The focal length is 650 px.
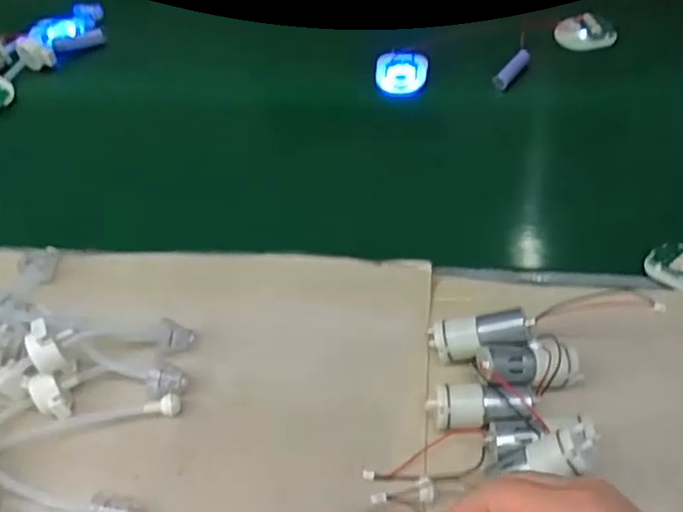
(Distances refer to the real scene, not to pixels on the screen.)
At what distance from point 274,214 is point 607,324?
0.491m

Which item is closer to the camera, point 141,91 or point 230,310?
point 230,310

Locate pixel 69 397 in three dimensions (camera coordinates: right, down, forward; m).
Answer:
(-0.175, 0.091, 0.435)

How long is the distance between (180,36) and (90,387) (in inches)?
18.18

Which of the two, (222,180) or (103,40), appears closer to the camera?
(103,40)

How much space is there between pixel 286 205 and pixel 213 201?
0.307 feet

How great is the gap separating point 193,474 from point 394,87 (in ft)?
1.276

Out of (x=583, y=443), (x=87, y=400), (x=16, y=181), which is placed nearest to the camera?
(x=583, y=443)

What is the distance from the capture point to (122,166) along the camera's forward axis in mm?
740

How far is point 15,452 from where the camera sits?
0.413 m

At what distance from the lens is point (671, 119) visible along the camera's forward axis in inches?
47.79

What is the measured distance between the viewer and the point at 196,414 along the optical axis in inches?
16.82

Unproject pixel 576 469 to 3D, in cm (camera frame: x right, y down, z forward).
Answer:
(12.2, 11.1, 33.2)

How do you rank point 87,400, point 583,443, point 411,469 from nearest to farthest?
point 583,443, point 411,469, point 87,400

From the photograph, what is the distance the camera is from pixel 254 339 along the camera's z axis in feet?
1.501

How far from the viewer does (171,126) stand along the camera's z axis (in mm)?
770

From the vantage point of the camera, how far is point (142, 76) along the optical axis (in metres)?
0.746

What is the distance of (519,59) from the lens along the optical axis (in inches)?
24.43

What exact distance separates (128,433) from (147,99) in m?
0.447

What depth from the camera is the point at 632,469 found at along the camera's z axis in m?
0.375

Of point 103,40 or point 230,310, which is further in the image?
point 103,40

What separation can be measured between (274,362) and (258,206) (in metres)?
0.398

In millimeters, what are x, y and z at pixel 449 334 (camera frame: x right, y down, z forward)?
(68, 50, 409)
